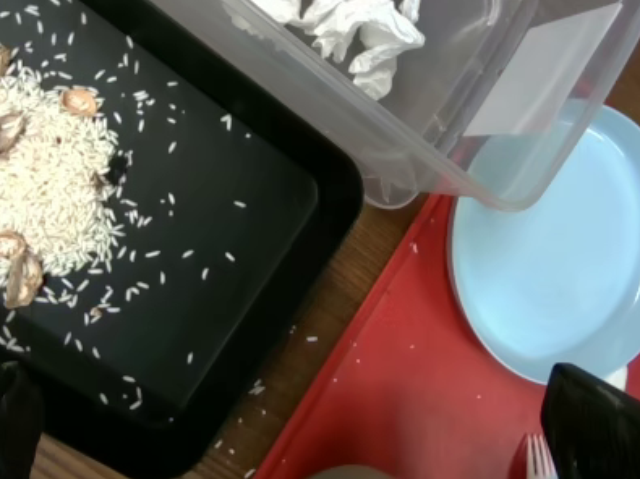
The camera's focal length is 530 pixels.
> Could you tell me how far to the left or right the black tray at (x=268, y=164) is from the fingers?
13 mm to the left, roughly.
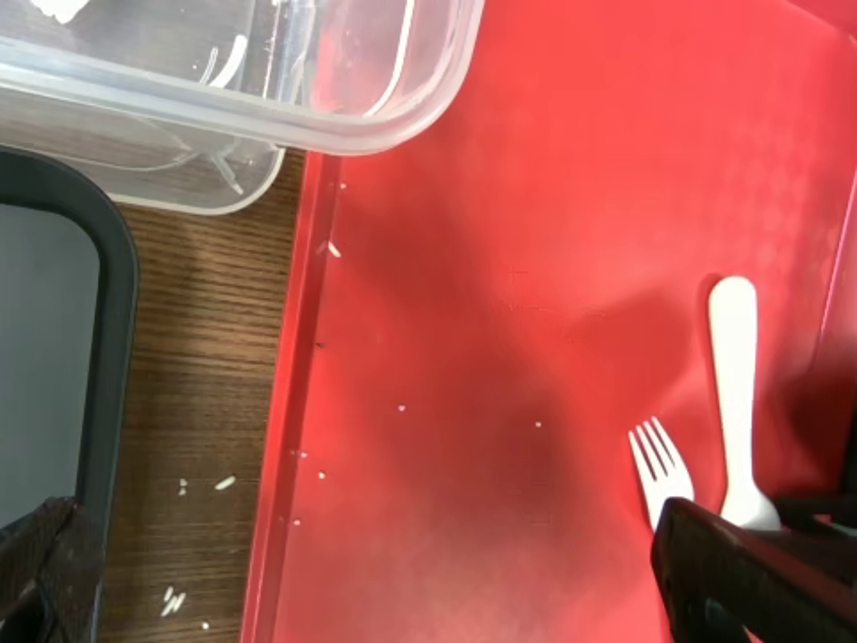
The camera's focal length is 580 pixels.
> Could you tell me how far to the left or right the red tray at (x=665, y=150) is from the fingers?
120 mm to the right, roughly.
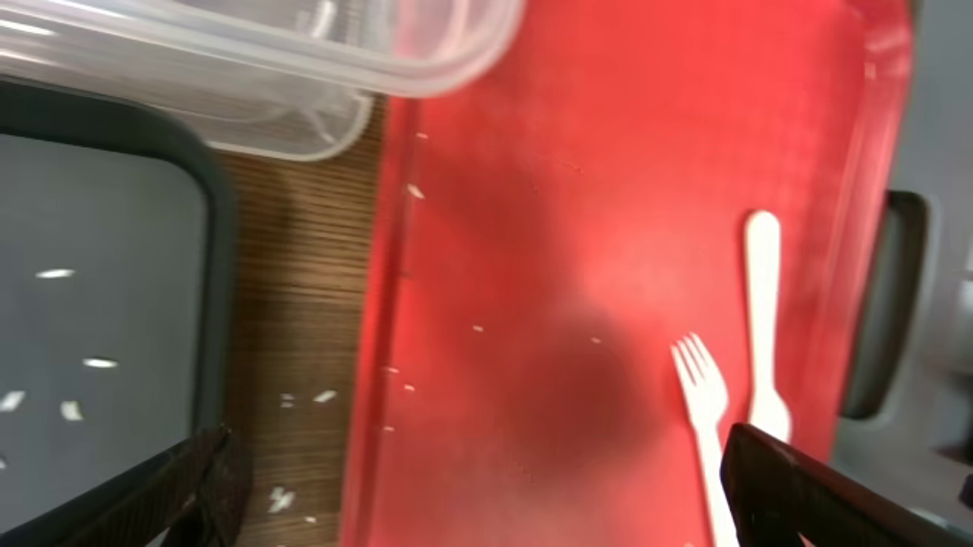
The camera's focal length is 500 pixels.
> Could you tell me how far to the left or right the white fork at (x=701, y=379) is from the fingers?
114 mm to the right, roughly.
